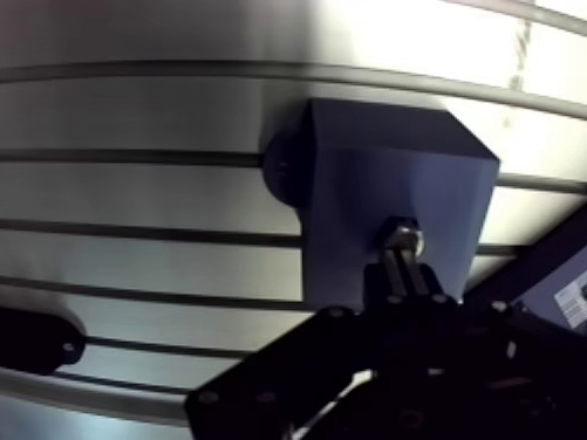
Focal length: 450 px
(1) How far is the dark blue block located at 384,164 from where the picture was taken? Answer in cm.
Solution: Approximately 16.6 centimeters.
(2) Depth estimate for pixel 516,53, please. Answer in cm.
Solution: About 20.7 centimeters from the camera.
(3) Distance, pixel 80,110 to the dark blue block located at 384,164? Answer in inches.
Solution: Around 6.6 inches, point to point.
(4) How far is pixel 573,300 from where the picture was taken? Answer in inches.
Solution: 11.2 inches, roughly.
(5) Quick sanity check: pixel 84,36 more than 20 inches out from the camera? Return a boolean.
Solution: False
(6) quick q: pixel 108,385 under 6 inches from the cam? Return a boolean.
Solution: False
